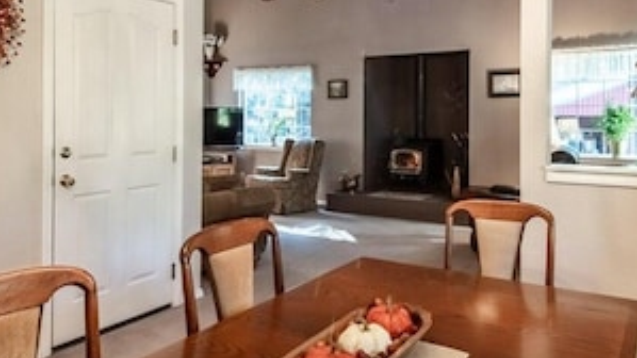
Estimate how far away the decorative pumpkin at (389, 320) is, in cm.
132.4
